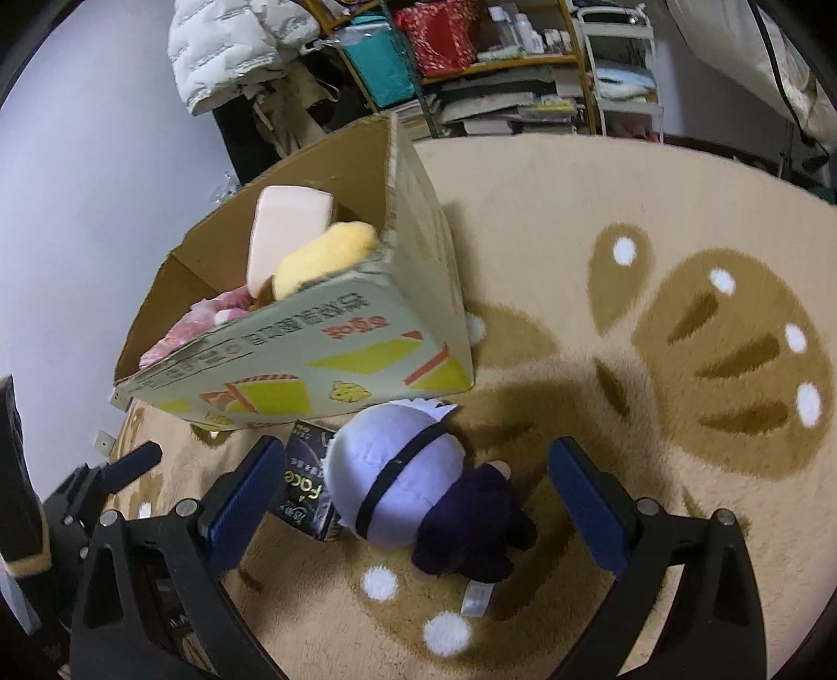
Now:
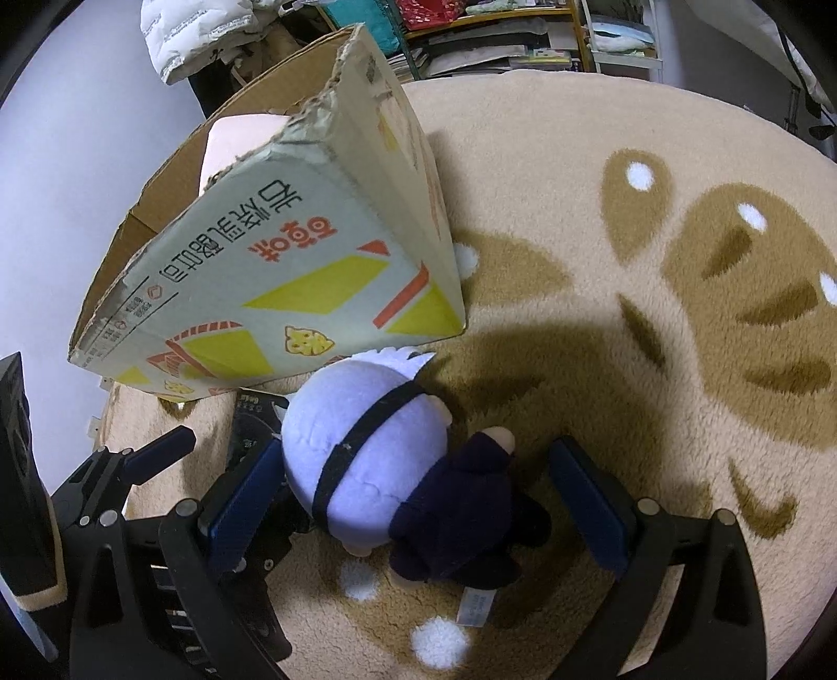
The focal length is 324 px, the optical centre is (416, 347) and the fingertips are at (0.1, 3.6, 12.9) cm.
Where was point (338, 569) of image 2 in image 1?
[362, 575]
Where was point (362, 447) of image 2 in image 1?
[409, 463]
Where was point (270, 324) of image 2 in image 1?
[322, 378]
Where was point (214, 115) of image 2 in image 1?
[260, 181]
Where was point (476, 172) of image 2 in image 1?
[486, 246]
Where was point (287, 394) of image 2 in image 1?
[330, 427]
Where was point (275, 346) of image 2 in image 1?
[321, 394]
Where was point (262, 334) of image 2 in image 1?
[313, 385]
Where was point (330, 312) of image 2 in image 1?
[372, 373]
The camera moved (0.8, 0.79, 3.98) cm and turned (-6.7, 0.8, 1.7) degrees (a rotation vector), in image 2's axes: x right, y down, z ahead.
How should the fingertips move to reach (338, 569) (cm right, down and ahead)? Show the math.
Match in image 1: (362, 575)
Lens distortion: too large to triangulate
Depth by eye ≈ 12.2 cm
Right of the camera ≈ -3.7 cm
Down from the camera ≈ 10.4 cm
From the fingertips = (right, down, depth) - fingertips = (-3.7, 10.4, 12.2) - (0.1, 3.6, 12.9) = (-3.8, 6.8, -0.7) cm
Between the fingers? no
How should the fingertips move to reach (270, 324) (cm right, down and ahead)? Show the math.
Match in image 1: (322, 378)
Lens distortion: too large to triangulate
Depth by eye ≈ 11.6 cm
Right of the camera ≈ -5.7 cm
Down from the camera ≈ -0.9 cm
From the fingertips = (right, down, depth) - fingertips = (-5.7, -0.9, 11.6) - (0.1, 3.6, 12.9) = (-5.8, -4.5, -1.3) cm
Between the fingers? no
